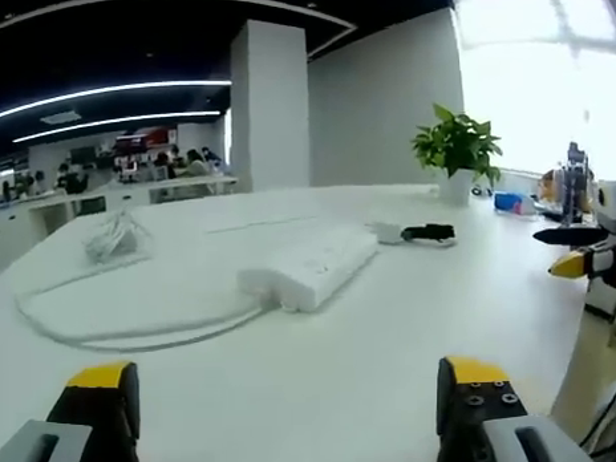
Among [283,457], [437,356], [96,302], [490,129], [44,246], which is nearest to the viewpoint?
[283,457]

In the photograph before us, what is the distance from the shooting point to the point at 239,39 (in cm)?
264.3

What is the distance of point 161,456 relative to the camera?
9.0 cm

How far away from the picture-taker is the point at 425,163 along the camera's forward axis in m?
1.064

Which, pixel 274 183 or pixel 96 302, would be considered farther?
pixel 274 183

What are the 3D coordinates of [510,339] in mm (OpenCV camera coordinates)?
(169, 87, 174)

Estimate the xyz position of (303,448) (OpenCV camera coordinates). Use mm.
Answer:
(1, 105, 107)

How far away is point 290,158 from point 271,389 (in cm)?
300.4

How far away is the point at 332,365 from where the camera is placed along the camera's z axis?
17.3cm

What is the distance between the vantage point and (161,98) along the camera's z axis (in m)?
4.460

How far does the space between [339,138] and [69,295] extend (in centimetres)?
368.3

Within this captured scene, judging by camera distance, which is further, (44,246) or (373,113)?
(373,113)

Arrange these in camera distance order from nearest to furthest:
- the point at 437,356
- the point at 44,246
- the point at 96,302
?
the point at 437,356 < the point at 96,302 < the point at 44,246

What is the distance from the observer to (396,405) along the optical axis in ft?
0.432

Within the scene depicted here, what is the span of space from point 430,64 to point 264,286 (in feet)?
9.564

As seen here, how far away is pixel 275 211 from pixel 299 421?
24.88 inches

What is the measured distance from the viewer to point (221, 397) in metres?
0.139

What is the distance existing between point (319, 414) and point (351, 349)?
67mm

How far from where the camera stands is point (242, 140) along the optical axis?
286.5cm

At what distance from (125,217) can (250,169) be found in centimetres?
244.5

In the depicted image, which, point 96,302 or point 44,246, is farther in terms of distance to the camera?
point 44,246

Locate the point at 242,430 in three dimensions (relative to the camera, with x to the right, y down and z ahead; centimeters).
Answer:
(-3.1, 10.4, 11.6)

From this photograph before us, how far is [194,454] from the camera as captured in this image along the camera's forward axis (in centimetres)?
9.6
